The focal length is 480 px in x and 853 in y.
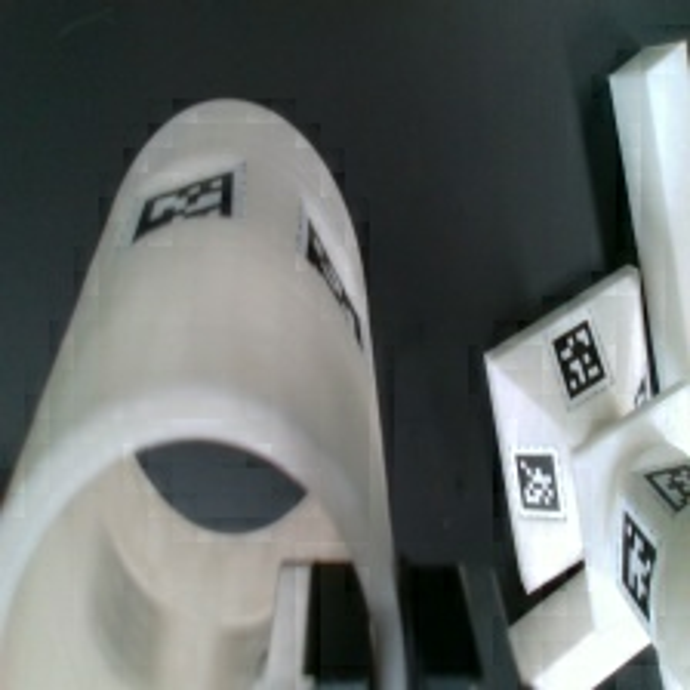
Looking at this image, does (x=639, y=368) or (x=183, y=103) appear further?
(x=639, y=368)

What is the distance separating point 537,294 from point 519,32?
0.080m

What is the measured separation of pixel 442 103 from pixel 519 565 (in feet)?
0.530

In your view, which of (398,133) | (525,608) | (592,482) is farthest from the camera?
(525,608)

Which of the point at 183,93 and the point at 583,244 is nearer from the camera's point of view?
the point at 183,93

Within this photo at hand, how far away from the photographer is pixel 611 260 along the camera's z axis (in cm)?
27.5

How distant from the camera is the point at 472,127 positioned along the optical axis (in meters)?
0.258

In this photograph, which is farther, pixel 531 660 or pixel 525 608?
pixel 525 608

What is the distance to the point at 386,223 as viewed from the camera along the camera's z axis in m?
0.261

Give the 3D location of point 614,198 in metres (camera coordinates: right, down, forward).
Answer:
(0.146, -0.044, 0.270)

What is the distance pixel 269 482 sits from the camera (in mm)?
276

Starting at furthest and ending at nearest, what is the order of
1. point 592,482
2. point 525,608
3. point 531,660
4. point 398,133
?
point 525,608 → point 531,660 → point 398,133 → point 592,482

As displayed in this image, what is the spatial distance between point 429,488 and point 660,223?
0.142m

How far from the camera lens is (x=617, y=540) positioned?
219mm

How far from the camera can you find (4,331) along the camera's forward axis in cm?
25.2

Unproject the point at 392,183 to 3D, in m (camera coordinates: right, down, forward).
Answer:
(0.023, -0.047, 0.258)

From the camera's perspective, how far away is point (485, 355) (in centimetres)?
27.7

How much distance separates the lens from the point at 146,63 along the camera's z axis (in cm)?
24.0

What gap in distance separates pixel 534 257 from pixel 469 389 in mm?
54

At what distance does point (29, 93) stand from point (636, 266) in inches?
12.66

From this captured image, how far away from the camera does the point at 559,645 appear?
0.909 feet

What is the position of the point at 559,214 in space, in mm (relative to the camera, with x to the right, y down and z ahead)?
(115, -39, 269)

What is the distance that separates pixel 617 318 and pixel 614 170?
0.046m
